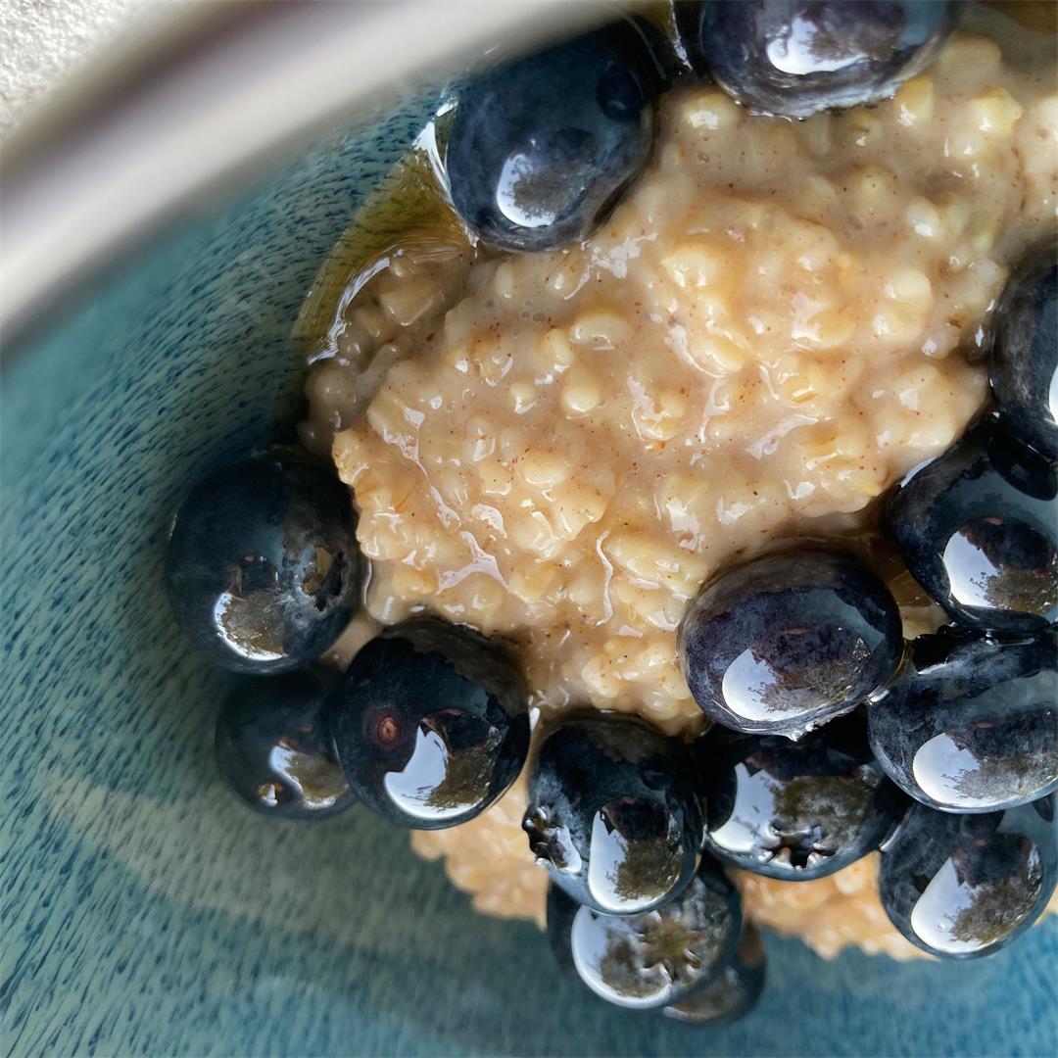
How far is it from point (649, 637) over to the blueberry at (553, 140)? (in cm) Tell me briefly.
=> Straight-line distance, point (649, 637) to the blueberry at (553, 140): 3.8 centimeters.
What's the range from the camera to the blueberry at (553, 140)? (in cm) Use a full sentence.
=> From the viewpoint of this photo, the blueberry at (553, 140) is 11.4 centimeters away.
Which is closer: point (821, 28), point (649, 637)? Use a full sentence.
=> When point (821, 28) and point (649, 637) are compared by distance to the camera, the closer is point (821, 28).
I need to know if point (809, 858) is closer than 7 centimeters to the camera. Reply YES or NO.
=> NO
